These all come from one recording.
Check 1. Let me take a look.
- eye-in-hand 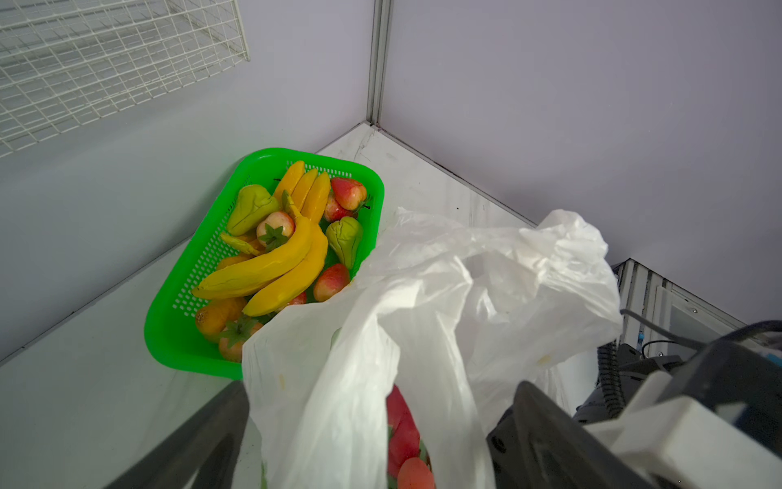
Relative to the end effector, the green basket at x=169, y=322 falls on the left.
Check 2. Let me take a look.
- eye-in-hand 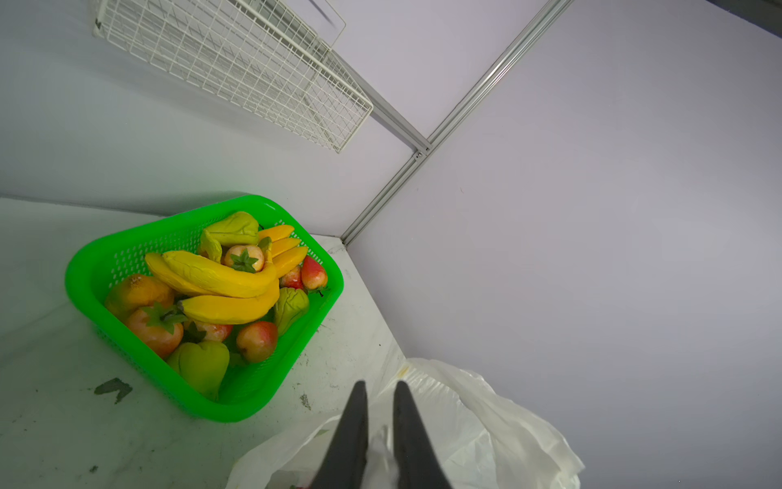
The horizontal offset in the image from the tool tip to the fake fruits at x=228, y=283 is 216mm left.
